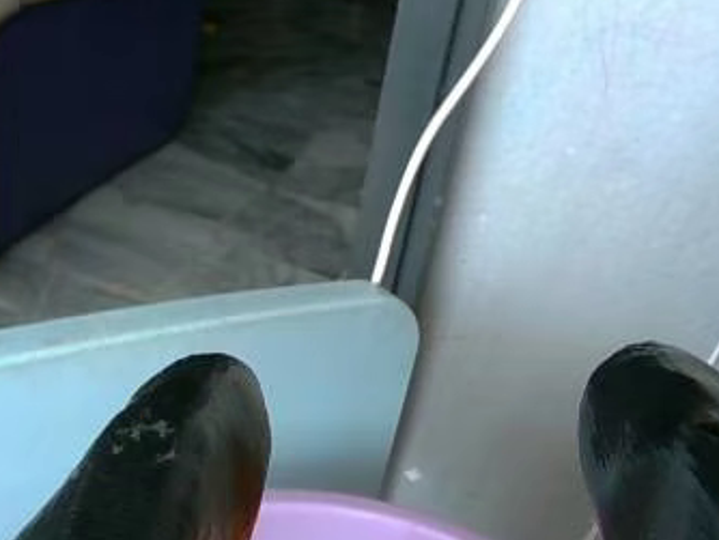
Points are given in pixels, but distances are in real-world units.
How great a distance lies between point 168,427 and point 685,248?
817 millimetres

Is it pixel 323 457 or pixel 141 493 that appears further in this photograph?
pixel 323 457

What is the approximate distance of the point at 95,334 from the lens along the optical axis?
15.43 inches

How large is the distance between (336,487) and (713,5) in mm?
515

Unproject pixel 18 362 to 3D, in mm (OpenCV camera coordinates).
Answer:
(-144, 39, 371)

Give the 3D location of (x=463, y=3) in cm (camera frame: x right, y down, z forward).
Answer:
(8.5, -21.7, 73.6)

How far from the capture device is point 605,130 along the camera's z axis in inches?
31.37

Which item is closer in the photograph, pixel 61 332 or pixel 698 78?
pixel 61 332

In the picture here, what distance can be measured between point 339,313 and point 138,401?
0.373 metres

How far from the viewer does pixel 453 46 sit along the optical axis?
0.752 meters

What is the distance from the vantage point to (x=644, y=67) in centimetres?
76.7

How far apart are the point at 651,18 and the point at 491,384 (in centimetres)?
38.7

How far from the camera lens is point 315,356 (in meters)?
0.457

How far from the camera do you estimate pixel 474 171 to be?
2.741 ft

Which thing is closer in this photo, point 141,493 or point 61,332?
point 141,493

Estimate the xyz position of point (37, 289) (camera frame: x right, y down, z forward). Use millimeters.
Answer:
(-501, 31, 1375)

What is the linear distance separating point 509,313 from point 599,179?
16.1cm

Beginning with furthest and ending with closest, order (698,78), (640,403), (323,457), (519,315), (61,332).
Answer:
1. (519,315)
2. (698,78)
3. (323,457)
4. (61,332)
5. (640,403)

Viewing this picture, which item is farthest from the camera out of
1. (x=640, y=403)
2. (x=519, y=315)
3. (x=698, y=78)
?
(x=519, y=315)

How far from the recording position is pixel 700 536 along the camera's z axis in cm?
7.1

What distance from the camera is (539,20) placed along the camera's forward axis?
0.768 m

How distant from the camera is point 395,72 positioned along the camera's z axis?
30.19 inches

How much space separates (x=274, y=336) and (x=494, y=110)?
17.39 inches
